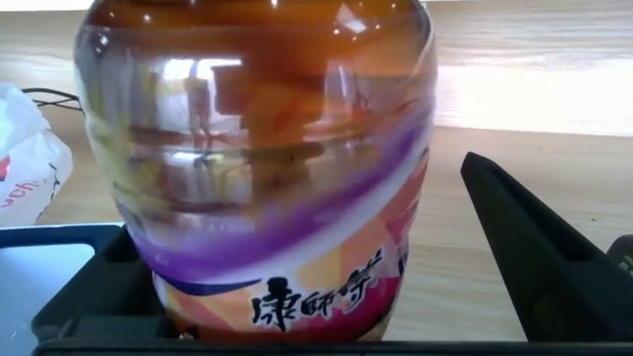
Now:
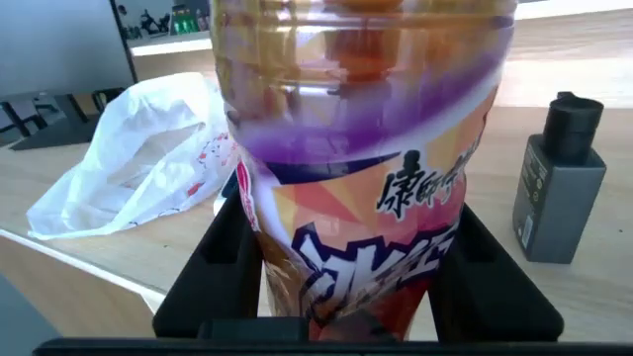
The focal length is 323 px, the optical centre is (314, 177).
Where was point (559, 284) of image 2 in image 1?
out of view
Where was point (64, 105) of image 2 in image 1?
out of view
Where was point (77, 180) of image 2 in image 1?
out of view
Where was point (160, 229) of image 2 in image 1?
out of view
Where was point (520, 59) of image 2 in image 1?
[479, 65]
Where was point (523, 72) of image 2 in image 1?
[482, 83]
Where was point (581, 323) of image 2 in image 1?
out of view
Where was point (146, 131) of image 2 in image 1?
out of view
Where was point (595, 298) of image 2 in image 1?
out of view
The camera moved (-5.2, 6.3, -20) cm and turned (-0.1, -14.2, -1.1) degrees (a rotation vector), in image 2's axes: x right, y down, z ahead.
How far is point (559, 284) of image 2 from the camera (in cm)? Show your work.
Same point in image 1: out of view, so can't triangulate
Estimated depth ≈ 26.7 cm
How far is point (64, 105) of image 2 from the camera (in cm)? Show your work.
Same point in image 1: out of view, so can't triangulate
Estimated depth ≈ 87.9 cm
